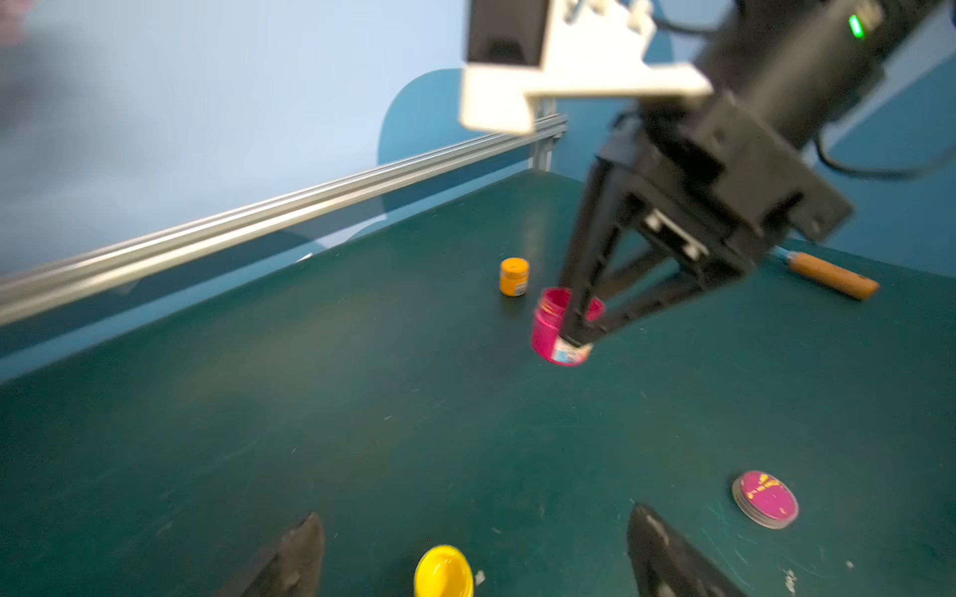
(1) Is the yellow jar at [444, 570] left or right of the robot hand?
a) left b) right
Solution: a) left
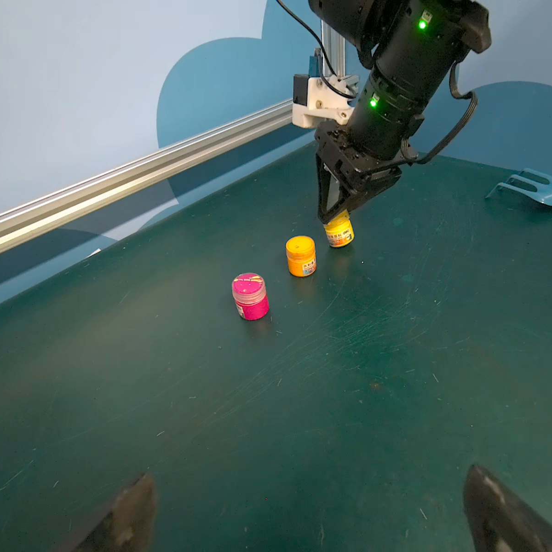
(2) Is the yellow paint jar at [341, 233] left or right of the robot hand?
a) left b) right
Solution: b) right
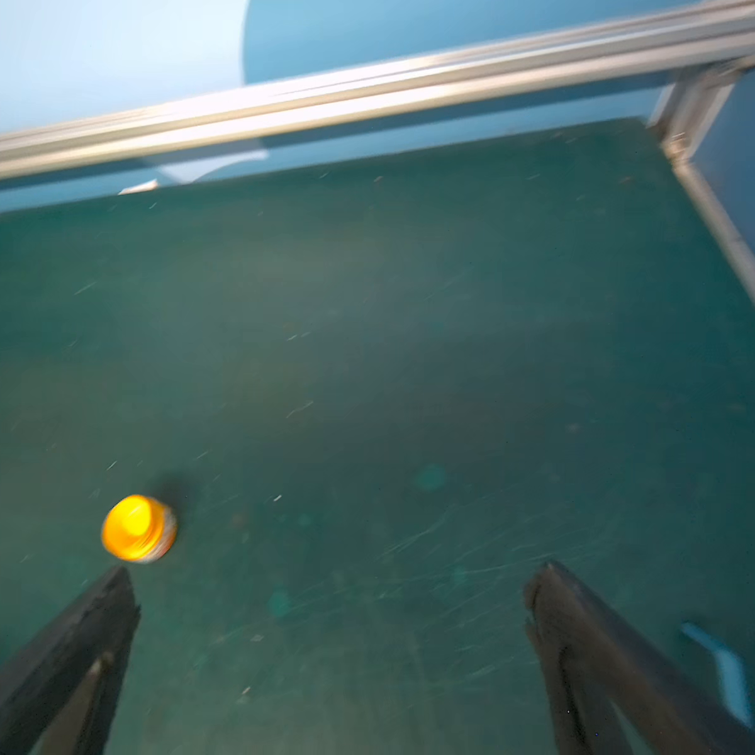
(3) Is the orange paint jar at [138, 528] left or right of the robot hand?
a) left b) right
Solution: a) left
